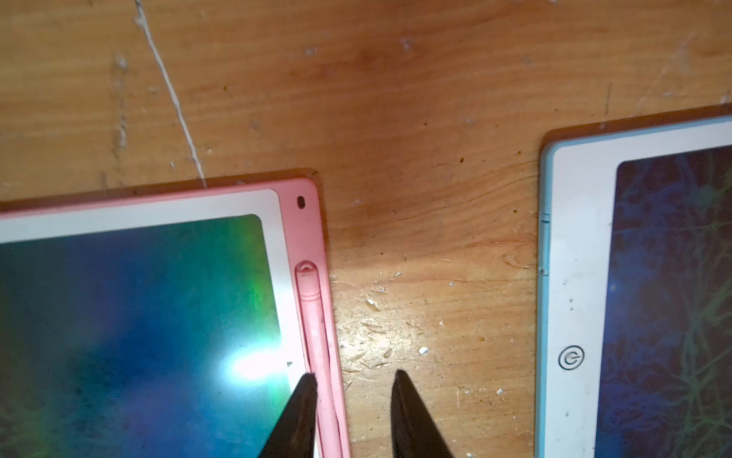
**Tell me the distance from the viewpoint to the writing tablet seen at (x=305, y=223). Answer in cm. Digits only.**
12.3

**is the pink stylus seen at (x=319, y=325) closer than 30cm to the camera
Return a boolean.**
True

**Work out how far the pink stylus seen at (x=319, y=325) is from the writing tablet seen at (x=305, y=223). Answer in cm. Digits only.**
4.6

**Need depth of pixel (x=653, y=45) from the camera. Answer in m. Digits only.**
0.117

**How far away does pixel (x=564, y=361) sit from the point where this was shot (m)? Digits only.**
0.143

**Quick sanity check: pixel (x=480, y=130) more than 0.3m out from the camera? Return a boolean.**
False

